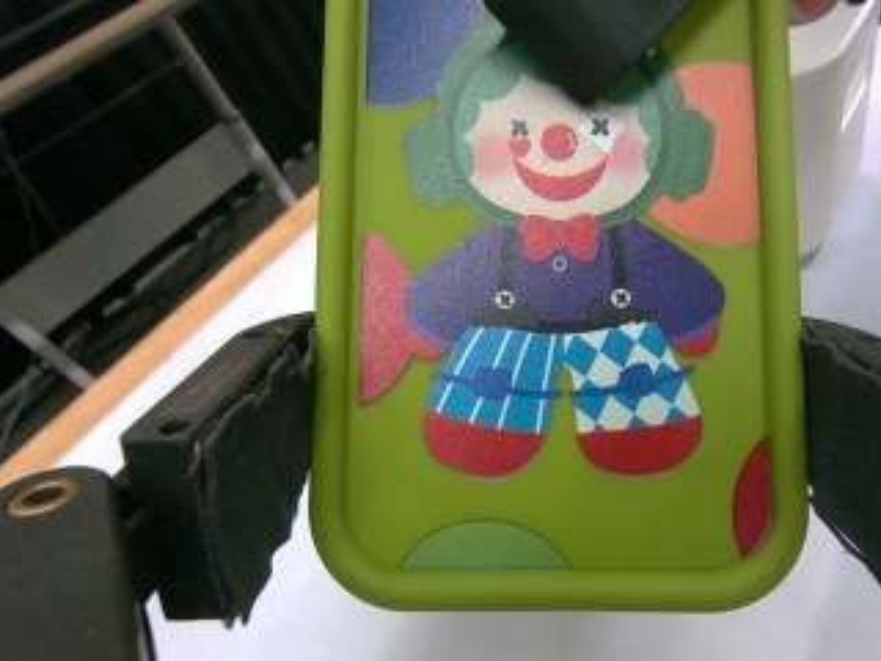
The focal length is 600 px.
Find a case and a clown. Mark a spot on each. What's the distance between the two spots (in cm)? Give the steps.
Case: pixel (557, 425), depth ≈ 8.5 cm
Clown: pixel (565, 293), depth ≈ 8.9 cm
Difference across the image ≈ 1.9 cm
Depth difference = 8.9 − 8.5 = 0.4 cm
Distance = √(difference across the image² + depth difference²) = √(1.9² + 0.4²) = 1.9 cm
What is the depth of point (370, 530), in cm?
8.4
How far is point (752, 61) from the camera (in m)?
0.09
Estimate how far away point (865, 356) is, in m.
0.07
